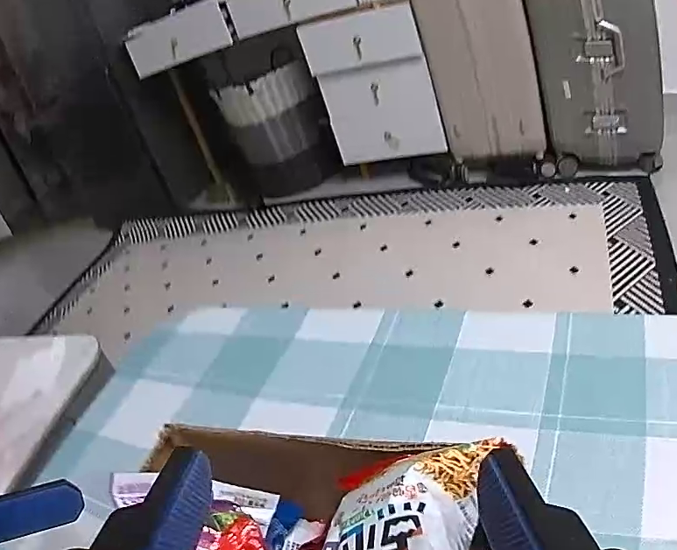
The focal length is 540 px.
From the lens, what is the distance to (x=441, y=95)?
1.695m

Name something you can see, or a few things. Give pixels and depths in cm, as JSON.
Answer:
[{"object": "white side table", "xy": [13, 395], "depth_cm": 79.9}]

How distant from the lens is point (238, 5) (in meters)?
1.658

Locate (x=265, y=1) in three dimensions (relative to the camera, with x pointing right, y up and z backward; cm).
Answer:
(-24.1, 92.3, -162.7)

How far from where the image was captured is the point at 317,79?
6.508 ft

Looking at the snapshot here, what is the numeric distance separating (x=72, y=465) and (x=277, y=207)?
1665 mm

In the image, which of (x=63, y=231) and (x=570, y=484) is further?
(x=63, y=231)

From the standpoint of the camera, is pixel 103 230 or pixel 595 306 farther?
pixel 103 230

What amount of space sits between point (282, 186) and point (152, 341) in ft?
5.143

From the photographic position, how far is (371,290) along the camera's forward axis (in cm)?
147.6

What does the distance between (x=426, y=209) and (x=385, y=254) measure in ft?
0.810

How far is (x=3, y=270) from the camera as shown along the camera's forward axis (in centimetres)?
264.4

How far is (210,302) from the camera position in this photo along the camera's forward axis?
167.8 centimetres

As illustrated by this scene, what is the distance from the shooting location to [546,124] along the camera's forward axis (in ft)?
5.312

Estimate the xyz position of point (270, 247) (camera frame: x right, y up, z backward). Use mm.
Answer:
(-234, 96, -1838)

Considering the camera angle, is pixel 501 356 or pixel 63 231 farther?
pixel 63 231

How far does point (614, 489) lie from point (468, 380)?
0.151m

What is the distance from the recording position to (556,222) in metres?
1.466
